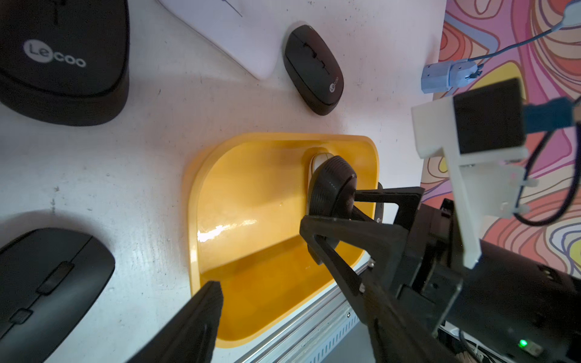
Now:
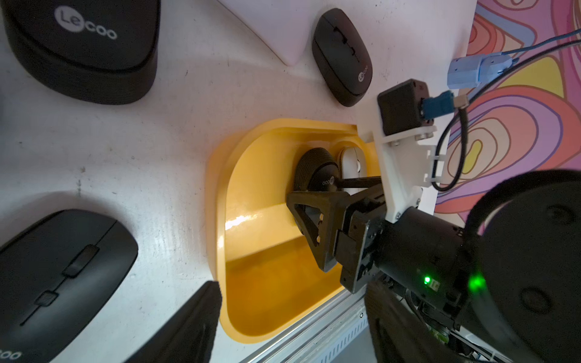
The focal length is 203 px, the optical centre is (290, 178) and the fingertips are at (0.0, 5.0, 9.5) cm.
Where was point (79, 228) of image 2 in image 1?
[53, 246]
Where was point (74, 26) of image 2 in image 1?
[43, 57]
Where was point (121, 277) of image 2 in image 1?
[98, 292]
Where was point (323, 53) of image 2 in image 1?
[294, 67]
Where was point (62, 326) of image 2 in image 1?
[37, 342]
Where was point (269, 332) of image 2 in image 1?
[249, 335]
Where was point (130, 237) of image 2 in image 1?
[107, 252]
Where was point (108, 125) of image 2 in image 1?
[81, 146]
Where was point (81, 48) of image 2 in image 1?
[51, 77]
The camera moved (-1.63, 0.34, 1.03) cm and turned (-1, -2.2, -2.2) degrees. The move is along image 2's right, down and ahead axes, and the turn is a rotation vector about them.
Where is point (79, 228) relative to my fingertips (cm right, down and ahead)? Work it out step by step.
Match in image 1: (53, 246)
Lens distortion: small
Corrected for the turn = (53, 246) rotated by (1, 2.2, 2.2) degrees = (70, 231)
Parallax in x = 70 − 79 = -9 px, too small to triangulate
Depth ≈ 11.7 cm
Right of the camera ≈ -12.2 cm
Down from the camera ≈ 2.7 cm
Offset = (right, down, depth) − fingertips = (-12.2, 2.7, 11.7) − (0.0, 5.0, 9.5) = (-12.2, -2.3, 2.2) cm
Between the fingers? no
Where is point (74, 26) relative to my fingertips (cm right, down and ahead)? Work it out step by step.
Match in image 1: (43, 57)
Lens distortion: small
Corrected for the turn = (43, 57) rotated by (1, 2.2, 2.2) degrees = (64, 49)
Parallax in y = 49 − 26 = 23 px
Pixels from centre = 49 − 178 = -129 px
Depth = (focal length × move down − pixels from centre × move ahead) ÷ parallax = (203 × 0.34 − (-129) × 1.03) ÷ 23 = (69.02 − (-132.87)) ÷ 23 = 201.89 ÷ 23 = 8.8 cm
Right of the camera ≈ -9.4 cm
Down from the camera ≈ -6.2 cm
Offset = (right, down, depth) − fingertips = (-9.4, -6.2, 8.8) − (0.0, 5.0, 9.5) = (-9.4, -11.2, -0.7) cm
Between the fingers? no
